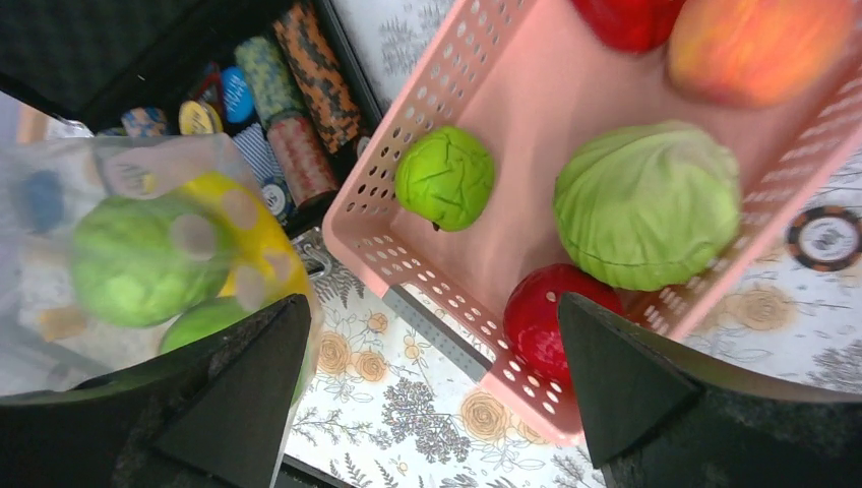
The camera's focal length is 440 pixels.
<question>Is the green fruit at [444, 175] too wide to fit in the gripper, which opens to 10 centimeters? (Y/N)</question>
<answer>N</answer>
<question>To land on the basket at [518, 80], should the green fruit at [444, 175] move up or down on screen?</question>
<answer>Up</answer>
